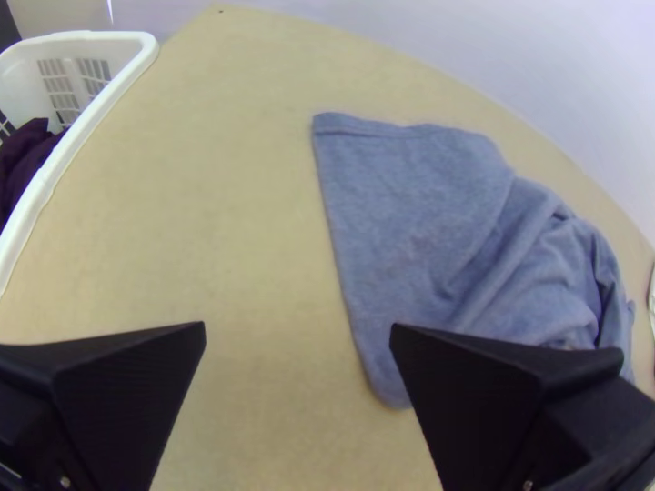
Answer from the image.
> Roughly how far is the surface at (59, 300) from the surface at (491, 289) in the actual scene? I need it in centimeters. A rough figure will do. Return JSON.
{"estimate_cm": 35}
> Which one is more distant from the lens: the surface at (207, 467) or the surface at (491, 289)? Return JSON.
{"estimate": "surface at (491, 289)"}
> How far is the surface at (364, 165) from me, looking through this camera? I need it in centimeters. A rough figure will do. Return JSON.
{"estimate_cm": 27}
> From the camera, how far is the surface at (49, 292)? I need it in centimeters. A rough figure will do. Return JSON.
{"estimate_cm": 16}
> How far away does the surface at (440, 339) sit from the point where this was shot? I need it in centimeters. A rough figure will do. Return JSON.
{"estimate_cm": 8}
